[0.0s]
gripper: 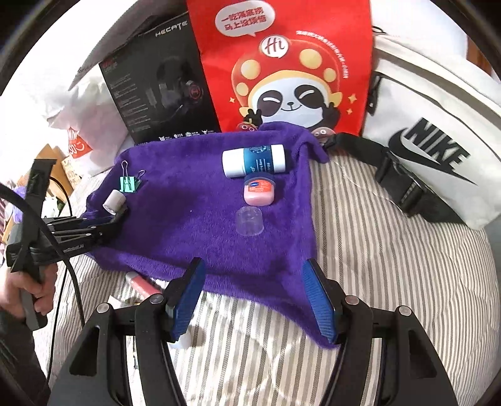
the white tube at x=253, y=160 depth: 22 cm
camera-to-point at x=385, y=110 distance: 19 cm
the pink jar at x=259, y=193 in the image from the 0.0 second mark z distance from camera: 21 cm
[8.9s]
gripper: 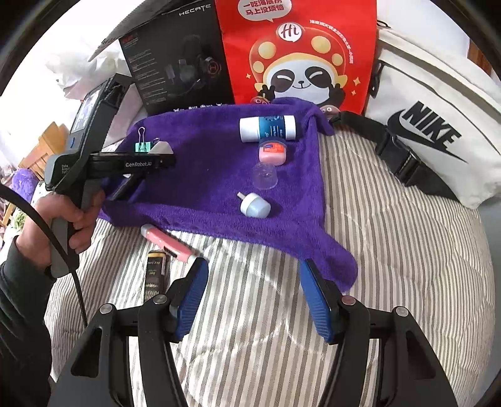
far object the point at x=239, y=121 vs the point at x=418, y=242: the point at x=239, y=121
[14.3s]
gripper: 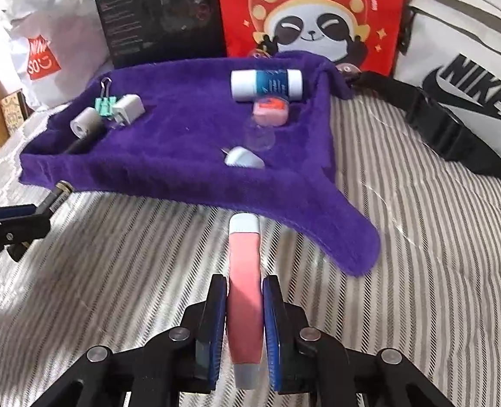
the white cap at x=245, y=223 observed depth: 14 cm
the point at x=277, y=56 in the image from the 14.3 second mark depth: 30 cm
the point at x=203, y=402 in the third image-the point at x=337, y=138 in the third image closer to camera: the point at x=203, y=402 in the third image
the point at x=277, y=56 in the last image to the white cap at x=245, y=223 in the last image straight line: 26 cm
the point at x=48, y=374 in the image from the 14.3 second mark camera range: 11 cm
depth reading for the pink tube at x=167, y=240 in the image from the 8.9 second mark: 19 cm
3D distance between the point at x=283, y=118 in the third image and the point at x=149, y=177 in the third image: 13 cm
